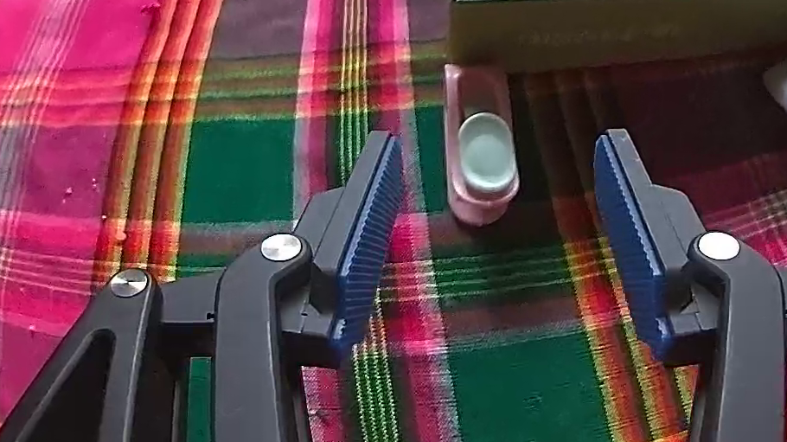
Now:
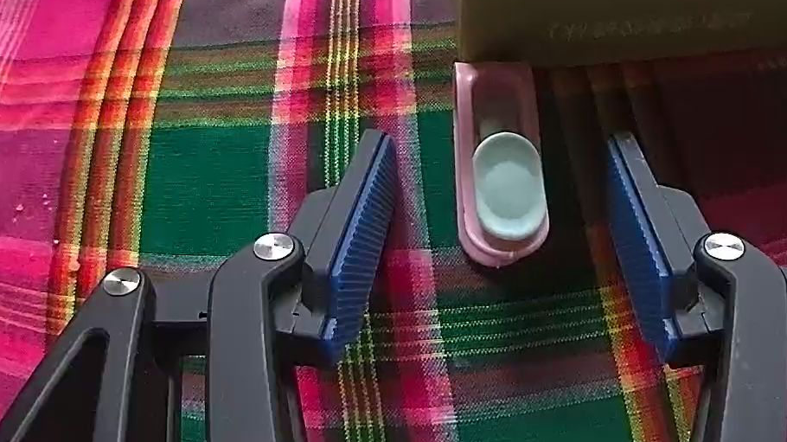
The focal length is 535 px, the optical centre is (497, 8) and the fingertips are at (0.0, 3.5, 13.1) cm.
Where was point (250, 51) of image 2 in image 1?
[276, 61]
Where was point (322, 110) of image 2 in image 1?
[337, 106]
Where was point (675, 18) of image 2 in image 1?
[630, 28]
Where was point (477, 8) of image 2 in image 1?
[461, 19]
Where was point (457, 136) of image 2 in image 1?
[446, 125]
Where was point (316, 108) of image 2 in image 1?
[333, 105]
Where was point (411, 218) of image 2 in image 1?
[410, 189]
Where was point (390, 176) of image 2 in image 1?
[394, 176]
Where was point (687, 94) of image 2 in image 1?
[639, 93]
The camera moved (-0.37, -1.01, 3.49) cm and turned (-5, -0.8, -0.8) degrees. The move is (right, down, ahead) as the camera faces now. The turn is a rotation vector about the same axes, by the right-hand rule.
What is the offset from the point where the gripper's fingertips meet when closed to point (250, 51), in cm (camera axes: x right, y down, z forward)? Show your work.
In image 1: (276, 61)
Lens distortion: large, but it mostly cancels out here
With the camera's turn undone = (276, 61) rotated by (5, 0.8, 0.8) degrees = (285, 11)
Disparity in y = 11 - 51 = -40 px
Pixels from centre = 11 - 8 = 3 px
Depth = (focal length · move down - pixels from centre · move ahead) / disparity = (535 · (-1.01) - 3 · 3.49) / (-40) = (-540.35 - 10.47) / (-40) = -550.82 / (-40) = 13.8 cm
Right of the camera ≈ -6.9 cm
Down from the camera ≈ 1.2 cm
From the fingertips = (right, down, depth) - fingertips = (-6.9, 1.2, 13.8) - (0.0, 3.5, 13.1) = (-6.9, -2.3, 0.7) cm
Would closing now pinch that exact spot? no
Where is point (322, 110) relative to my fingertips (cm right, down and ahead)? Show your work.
In image 1: (337, 106)
Lens distortion: small
With the camera's turn undone = (337, 106) rotated by (5, 0.8, 0.8) degrees = (346, 56)
Disparity in y = 56 - 110 = -54 px
Pixels from centre = 56 - 8 = 48 px
Depth = (focal length · move down - pixels from centre · move ahead) / disparity = (535 · (-1.01) - 48 · 3.49) / (-54) = (-540.35 - 167.52) / (-54) = -707.87 / (-54) = 13.1 cm
Right of the camera ≈ -4.5 cm
Down from the camera ≈ 2.6 cm
From the fingertips = (right, down, depth) - fingertips = (-4.5, 2.6, 13.1) - (0.0, 3.5, 13.1) = (-4.5, -0.9, 0.0) cm
Would closing now pinch that exact spot? maybe
